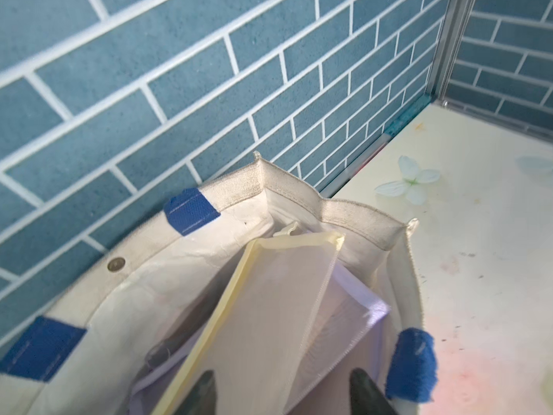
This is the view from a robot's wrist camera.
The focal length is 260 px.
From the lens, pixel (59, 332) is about 0.198 m away.
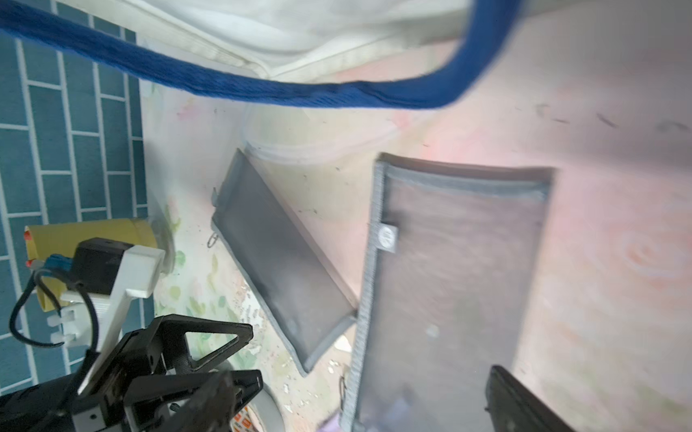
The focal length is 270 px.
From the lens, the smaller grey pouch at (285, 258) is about 0.309 m away.
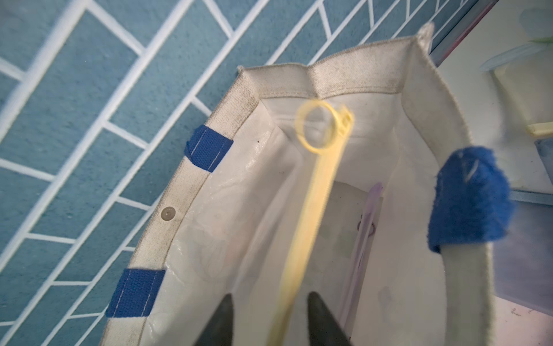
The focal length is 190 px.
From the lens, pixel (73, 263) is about 0.213 m away.
